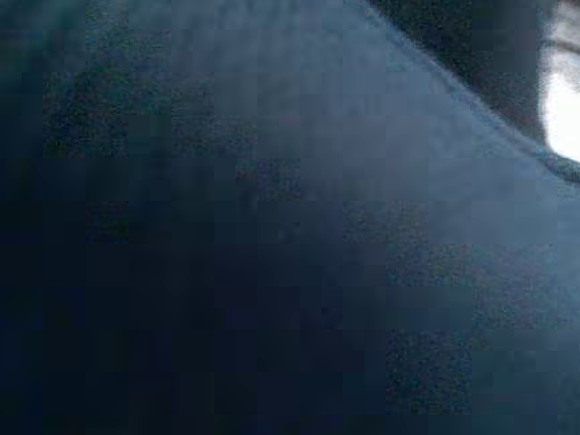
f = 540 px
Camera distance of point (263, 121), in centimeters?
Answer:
I'd estimate 5.5 centimeters.
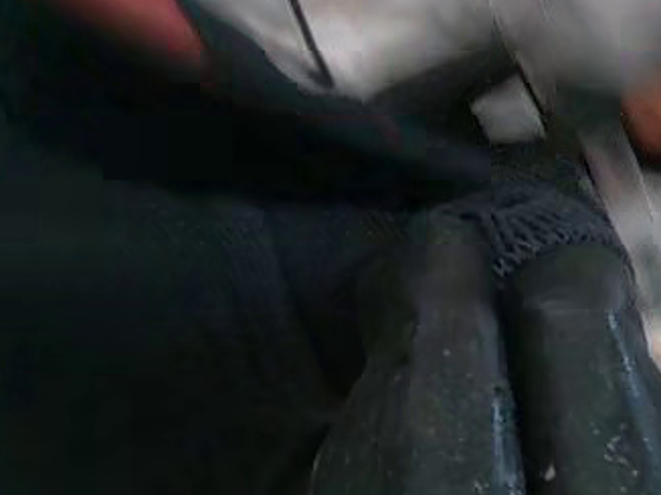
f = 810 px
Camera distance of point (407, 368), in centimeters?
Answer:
I'd estimate 6.4 centimeters.
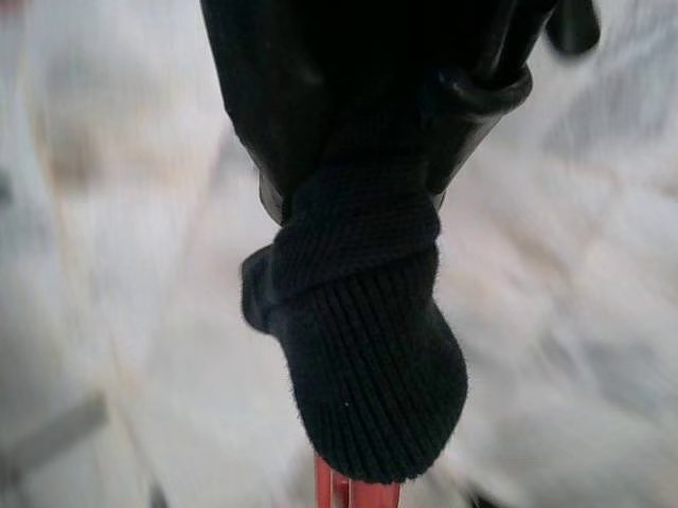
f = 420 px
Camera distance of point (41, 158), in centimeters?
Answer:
I'd estimate 66.3 centimeters.
